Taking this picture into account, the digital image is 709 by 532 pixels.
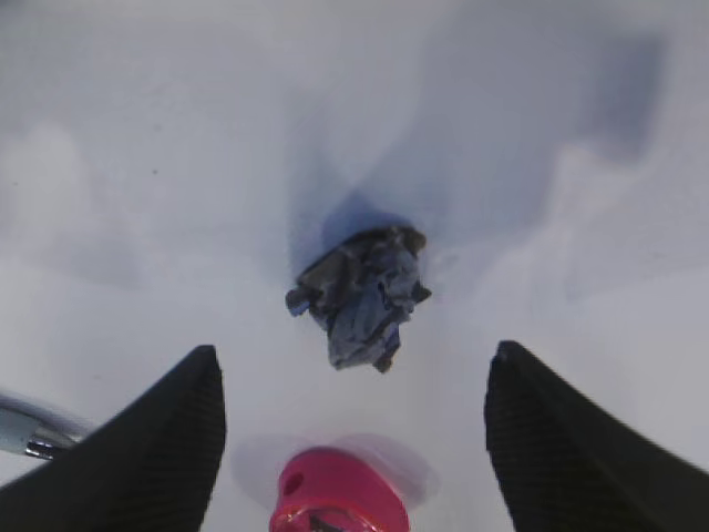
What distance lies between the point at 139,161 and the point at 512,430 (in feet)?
0.337

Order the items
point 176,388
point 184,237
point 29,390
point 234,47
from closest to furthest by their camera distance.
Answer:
1. point 176,388
2. point 234,47
3. point 184,237
4. point 29,390

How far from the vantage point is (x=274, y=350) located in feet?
0.512

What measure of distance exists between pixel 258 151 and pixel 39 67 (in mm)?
52

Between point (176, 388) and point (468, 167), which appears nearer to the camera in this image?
point (176, 388)

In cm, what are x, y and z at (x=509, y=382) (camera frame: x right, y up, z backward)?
(2.9, -2.6, -10.3)

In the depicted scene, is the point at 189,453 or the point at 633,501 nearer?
the point at 633,501

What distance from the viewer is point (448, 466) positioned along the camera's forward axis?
0.173 meters

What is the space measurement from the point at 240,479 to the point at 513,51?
6.10 inches

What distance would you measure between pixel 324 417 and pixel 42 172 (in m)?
0.103

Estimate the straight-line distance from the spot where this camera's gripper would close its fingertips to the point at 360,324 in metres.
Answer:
0.010

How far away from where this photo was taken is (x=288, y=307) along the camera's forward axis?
0.446 feet

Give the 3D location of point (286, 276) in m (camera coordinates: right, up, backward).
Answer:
(-0.019, -0.008, -0.144)

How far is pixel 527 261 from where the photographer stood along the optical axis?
0.447 ft

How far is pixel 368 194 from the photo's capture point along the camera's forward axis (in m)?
0.131

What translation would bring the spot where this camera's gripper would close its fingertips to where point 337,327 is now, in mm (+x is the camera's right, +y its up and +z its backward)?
(-3, 6, -8)

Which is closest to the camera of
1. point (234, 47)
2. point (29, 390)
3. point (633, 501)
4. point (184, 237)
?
point (633, 501)

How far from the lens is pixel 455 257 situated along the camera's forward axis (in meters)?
0.137

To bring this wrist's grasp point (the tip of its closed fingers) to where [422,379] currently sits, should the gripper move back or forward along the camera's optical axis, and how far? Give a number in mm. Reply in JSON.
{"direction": "forward", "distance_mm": 36}

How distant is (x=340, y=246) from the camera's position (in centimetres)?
13.4

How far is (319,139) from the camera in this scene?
126 millimetres

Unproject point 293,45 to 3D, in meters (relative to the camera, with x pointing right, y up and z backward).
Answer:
(-0.014, 0.043, -0.117)

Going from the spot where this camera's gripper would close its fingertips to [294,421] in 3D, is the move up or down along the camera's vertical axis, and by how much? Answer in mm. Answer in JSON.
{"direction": "down", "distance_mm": 29}

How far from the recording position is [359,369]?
157 mm

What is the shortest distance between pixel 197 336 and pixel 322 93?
3.10 inches

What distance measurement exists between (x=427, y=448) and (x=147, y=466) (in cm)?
10.9

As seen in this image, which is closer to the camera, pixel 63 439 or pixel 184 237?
pixel 184 237
